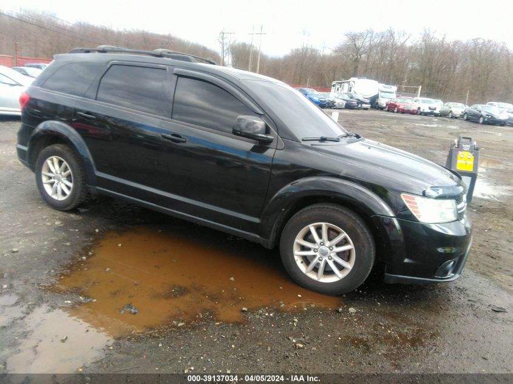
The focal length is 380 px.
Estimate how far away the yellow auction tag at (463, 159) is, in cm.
623.8
